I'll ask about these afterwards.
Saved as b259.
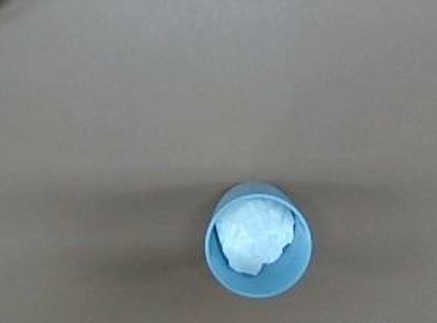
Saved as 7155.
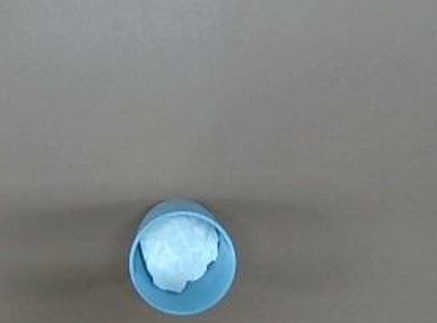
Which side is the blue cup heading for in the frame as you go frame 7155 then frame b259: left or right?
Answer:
Right.
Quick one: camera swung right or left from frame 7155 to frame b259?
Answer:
Left.
